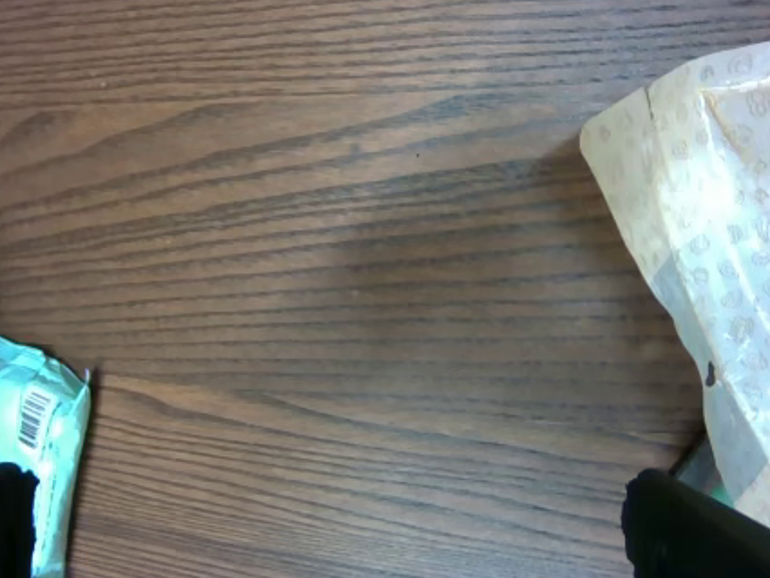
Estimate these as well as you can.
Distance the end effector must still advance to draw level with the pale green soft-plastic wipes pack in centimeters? 14.2 centimeters
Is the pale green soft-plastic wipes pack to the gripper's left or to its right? left
